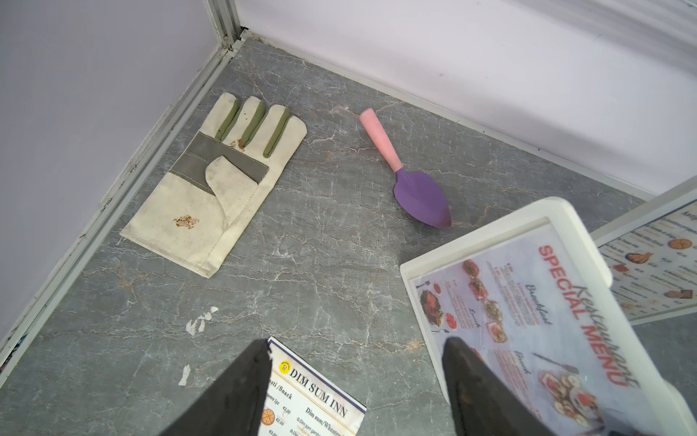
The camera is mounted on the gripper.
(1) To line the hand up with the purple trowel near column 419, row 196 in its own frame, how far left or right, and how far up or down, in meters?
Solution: Right 0.107 m and down 0.060 m
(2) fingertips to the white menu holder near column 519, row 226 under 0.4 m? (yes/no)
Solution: Yes
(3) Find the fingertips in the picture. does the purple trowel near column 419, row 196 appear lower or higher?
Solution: Higher
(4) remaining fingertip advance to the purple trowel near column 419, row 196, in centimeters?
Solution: 29.2 cm
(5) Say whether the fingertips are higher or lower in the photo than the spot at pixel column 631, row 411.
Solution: Higher
